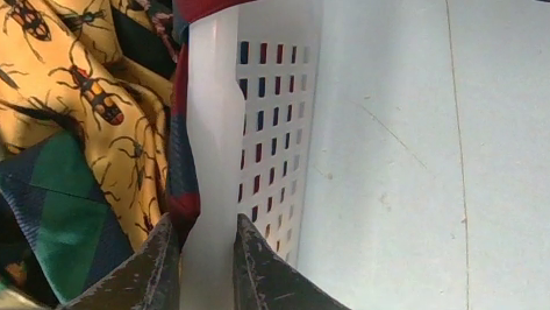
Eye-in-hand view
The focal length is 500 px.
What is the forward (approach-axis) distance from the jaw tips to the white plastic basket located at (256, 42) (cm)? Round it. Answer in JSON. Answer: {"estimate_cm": 3}
